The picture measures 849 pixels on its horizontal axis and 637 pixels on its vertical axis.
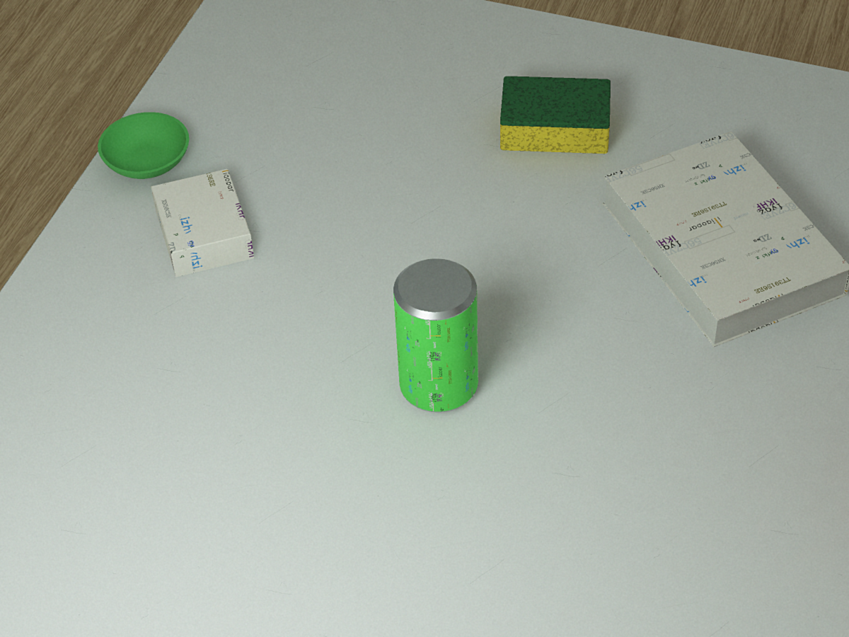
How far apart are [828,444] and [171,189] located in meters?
0.624

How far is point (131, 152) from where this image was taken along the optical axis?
168.4 centimetres

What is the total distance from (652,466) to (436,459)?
17.3 centimetres

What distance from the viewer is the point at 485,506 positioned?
139.9 centimetres

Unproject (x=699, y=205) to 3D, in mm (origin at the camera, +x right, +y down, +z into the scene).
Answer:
(244, -100, 1569)

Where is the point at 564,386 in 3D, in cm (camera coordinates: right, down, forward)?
(11.7, 5.6, 148.0)

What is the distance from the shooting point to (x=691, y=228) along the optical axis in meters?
1.550

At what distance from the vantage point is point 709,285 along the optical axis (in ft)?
4.934

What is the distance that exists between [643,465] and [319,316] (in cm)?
31.6

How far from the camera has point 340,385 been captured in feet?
4.881

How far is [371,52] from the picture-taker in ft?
5.835

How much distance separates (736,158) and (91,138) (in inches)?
51.86

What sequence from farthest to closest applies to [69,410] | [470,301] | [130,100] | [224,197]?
[130,100] → [224,197] → [69,410] → [470,301]

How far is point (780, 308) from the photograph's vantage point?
1510 millimetres

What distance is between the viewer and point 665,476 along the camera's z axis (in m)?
1.413

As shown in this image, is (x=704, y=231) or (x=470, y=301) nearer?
(x=470, y=301)
